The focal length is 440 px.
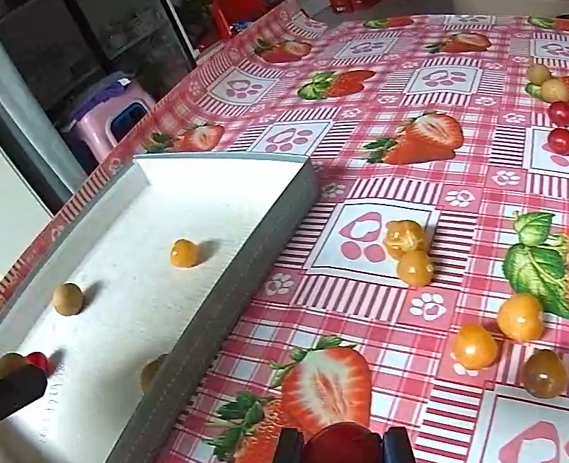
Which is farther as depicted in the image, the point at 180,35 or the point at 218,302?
the point at 180,35

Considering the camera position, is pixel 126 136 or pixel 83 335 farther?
pixel 126 136

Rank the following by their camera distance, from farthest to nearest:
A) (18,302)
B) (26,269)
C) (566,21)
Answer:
(566,21)
(26,269)
(18,302)

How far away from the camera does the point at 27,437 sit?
9.79 inches

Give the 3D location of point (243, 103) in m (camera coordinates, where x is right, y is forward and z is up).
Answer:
(-0.053, 0.529, 0.162)

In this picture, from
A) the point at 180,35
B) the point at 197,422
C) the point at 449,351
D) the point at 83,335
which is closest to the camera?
the point at 449,351

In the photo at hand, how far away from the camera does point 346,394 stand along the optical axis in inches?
8.00

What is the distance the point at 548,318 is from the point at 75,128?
4.934ft

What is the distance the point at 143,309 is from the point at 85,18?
5.877 ft

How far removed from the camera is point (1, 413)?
0.547ft

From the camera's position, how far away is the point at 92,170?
1443 millimetres

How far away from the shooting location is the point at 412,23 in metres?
0.593

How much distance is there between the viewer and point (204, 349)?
239mm

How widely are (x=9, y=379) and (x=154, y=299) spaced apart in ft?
0.430

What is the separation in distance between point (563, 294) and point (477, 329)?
0.064 m

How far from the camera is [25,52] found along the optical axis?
141.6cm

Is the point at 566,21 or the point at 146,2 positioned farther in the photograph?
the point at 146,2

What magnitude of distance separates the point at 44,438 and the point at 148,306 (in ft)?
0.398

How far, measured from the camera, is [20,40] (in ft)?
4.550

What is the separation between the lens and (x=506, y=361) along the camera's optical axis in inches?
7.25

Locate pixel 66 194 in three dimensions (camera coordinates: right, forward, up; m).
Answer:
(-0.722, 1.322, 0.157)

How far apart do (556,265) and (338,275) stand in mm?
131

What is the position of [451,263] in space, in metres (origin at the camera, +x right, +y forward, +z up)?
(0.097, 0.241, -0.016)
